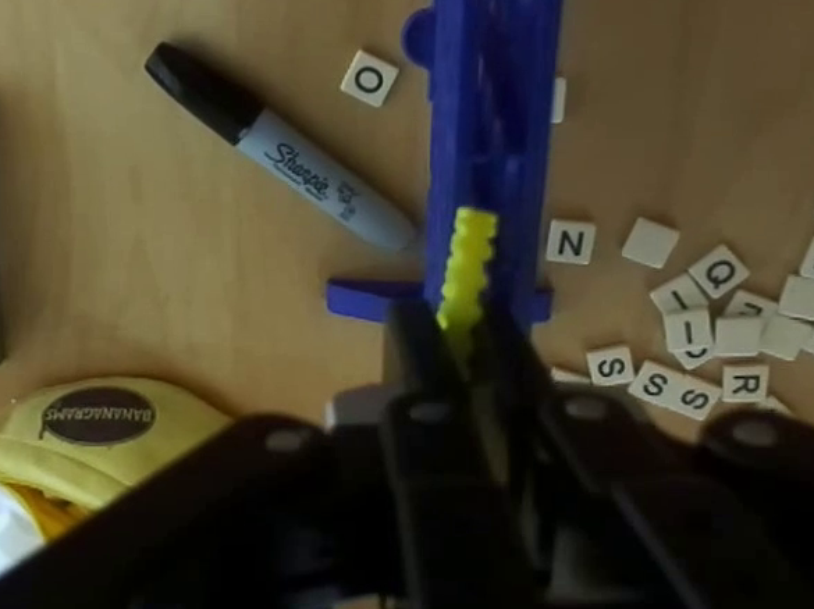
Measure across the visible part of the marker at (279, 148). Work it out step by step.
Real span ≈ 13.6 cm
Endpoints: (153, 50), (406, 248)
Apparent span = √((406 − 153)² + (248 − 50)²) = 321 px
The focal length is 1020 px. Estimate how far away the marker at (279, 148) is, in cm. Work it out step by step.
Depth = focal length × real span ÷ apparent span = 1020 × 13.6 ÷ 321 = 43.2 cm
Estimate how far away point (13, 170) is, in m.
0.457
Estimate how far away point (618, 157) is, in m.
0.423
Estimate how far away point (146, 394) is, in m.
0.482
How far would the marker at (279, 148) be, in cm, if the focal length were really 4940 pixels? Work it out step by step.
Depth = focal length × real span ÷ apparent span = 4940 × 13.6 ÷ 321 = 209.3 cm
